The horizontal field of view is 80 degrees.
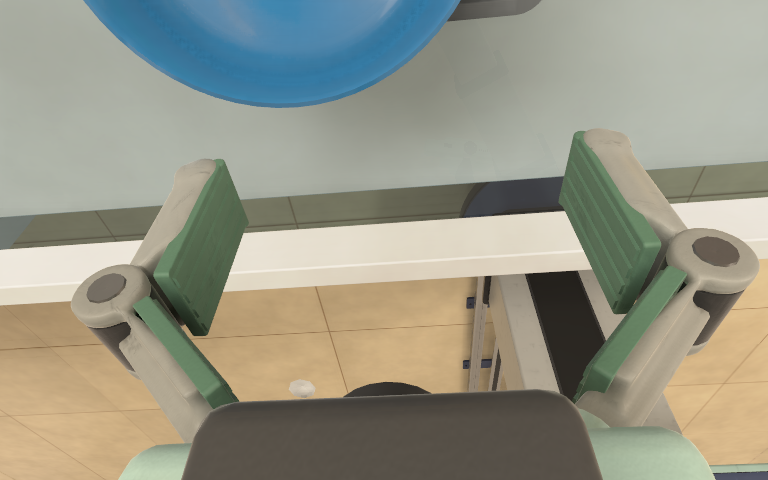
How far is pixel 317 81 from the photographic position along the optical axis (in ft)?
0.694

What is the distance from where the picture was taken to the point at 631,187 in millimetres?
103

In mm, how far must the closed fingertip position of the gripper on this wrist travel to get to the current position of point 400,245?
256

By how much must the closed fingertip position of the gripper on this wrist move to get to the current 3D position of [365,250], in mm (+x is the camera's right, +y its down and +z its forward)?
(-20, 27, 254)

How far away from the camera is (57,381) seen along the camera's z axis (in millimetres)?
2139

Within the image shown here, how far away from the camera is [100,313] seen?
3.58 inches

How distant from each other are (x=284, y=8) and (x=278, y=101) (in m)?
0.064

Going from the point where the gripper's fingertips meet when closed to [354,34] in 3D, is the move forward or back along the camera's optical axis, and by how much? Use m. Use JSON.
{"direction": "forward", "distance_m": 0.091}

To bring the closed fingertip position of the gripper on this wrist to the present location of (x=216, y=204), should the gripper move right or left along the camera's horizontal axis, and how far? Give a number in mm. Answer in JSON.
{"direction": "left", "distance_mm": 49}

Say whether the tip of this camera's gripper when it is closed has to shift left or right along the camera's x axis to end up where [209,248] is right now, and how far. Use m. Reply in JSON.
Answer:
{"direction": "left", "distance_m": 0.049}

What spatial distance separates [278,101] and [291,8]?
6.4 cm

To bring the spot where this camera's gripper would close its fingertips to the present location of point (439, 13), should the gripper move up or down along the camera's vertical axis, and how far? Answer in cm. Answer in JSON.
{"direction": "up", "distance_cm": 7.7}

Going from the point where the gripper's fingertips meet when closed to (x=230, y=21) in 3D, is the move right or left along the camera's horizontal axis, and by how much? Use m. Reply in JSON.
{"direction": "left", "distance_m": 0.079}

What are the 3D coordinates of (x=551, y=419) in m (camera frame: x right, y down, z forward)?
(0.013, 0.013, 0.034)

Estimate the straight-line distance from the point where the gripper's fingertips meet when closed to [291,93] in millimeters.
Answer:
93

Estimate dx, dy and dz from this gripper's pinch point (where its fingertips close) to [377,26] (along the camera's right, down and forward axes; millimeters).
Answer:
(-7, -86, 88)

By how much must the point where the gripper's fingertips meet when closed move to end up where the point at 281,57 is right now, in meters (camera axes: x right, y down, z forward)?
(-0.055, -0.072, 0.091)

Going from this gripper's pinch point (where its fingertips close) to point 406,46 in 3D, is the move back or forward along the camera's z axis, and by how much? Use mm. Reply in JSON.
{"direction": "forward", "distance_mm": 62}

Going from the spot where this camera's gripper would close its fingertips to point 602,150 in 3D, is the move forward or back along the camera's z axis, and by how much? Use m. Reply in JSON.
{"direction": "back", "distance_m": 0.021}

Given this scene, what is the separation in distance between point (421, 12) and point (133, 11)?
0.413 feet
